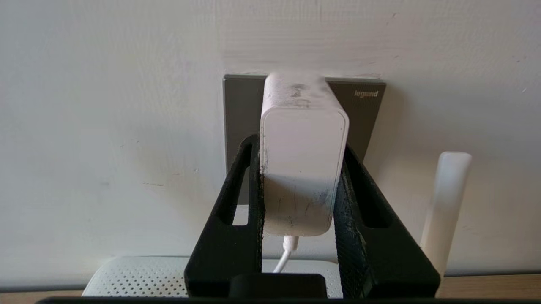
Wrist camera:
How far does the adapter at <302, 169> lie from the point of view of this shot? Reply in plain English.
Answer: 96 mm.
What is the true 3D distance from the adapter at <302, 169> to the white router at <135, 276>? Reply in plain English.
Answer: Around 190 mm, point to point.
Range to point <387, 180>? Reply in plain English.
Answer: That's 195 mm.
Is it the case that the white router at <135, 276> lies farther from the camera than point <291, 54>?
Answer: Yes.
